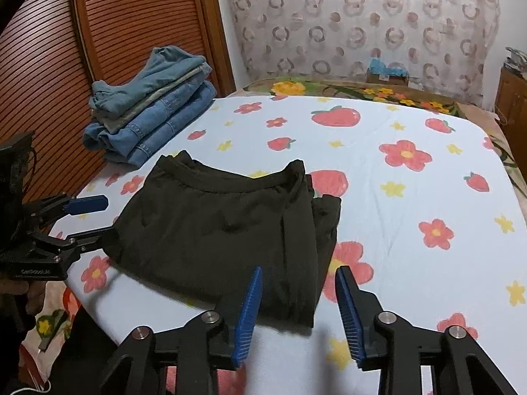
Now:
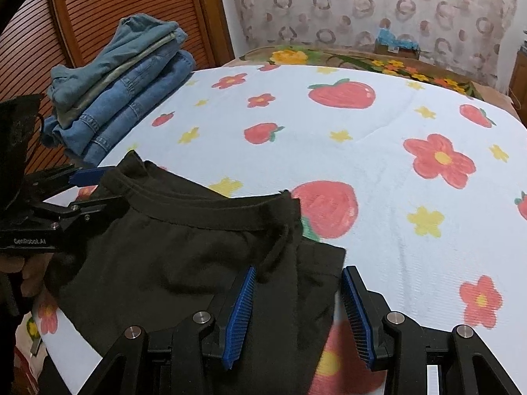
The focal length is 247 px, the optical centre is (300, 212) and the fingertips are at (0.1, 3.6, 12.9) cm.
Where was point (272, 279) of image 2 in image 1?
[294, 206]
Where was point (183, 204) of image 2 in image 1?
[234, 181]
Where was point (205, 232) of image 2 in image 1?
[251, 196]
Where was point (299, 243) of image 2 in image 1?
[312, 197]
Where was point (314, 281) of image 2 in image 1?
[323, 212]
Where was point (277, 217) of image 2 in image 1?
[295, 169]
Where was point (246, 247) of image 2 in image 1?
[278, 194]
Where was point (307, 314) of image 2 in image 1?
[320, 230]
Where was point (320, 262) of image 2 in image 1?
[326, 203]
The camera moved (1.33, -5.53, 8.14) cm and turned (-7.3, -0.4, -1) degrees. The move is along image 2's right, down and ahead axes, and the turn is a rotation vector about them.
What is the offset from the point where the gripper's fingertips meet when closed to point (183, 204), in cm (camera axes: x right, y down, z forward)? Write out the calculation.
Same point in image 1: (234, 181)
Lens distortion: small
Corrected for the turn = (234, 181) rotated by (7.3, 0.4, 1) degrees = (235, 147)
Parallax in y = 147 - 204 = -57 px
Pixels from centre = 147 - 212 = -65 px
Depth = (focal length · move down - pixels from centre · move ahead) / parallax = (247 · (-5.53) - (-65) · 8.14) / (-57) = (-1365.91 - (-529.1)) / (-57) = -836.81 / (-57) = 14.7 cm
Right of the camera ≈ -7.6 cm
Down from the camera ≈ -0.5 cm
From the fingertips = (right, down, depth) - fingertips = (-7.6, -0.5, 14.7) - (0.1, 3.6, 12.9) = (-7.7, -4.1, 1.8) cm
Would the fingertips close on that exact spot? no
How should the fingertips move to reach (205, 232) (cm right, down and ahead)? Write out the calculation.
Same point in image 1: (251, 196)
Lens distortion: small
Corrected for the turn = (251, 196) rotated by (7.3, 0.4, 1) degrees = (253, 163)
Parallax in y = 163 - 232 = -69 px
Pixels from centre = 163 - 212 = -49 px
Depth = (focal length · move down - pixels from centre · move ahead) / parallax = (247 · (-5.53) - (-49) · 8.14) / (-69) = (-1365.91 - (-398.86)) / (-69) = -967.05 / (-69) = 14.0 cm
Right of the camera ≈ -5.7 cm
Down from the camera ≈ 1.2 cm
From the fingertips = (right, down, depth) - fingertips = (-5.7, 1.2, 14.0) - (0.1, 3.6, 12.9) = (-5.8, -2.4, 1.1) cm
Would the fingertips close on that exact spot? no
